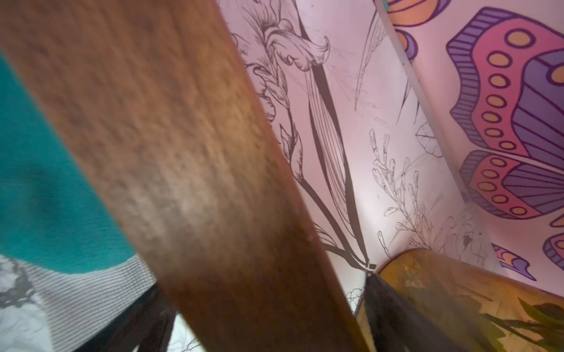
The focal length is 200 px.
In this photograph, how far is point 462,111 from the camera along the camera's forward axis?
19.6 centimetres

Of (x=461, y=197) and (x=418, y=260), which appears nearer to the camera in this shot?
(x=418, y=260)

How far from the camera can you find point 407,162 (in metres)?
0.187

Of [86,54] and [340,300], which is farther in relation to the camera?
[340,300]

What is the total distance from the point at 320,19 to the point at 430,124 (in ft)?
0.470

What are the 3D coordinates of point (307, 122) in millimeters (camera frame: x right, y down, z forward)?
(27, -36, 152)

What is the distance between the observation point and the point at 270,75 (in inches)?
5.55

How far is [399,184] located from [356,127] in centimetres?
7.0

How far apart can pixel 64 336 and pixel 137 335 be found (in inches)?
3.12

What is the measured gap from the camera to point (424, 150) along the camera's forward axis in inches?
7.60

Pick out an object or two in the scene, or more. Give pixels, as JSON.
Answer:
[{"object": "stand", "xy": [182, 153]}]

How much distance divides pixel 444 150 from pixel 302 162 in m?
0.171

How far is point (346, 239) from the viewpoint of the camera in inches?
6.68

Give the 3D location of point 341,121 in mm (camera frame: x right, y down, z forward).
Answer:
(57, -39, 162)

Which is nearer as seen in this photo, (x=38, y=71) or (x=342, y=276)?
(x=38, y=71)

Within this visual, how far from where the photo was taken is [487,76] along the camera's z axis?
16.6 centimetres

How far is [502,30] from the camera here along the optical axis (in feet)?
0.477

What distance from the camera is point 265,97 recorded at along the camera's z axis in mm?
141
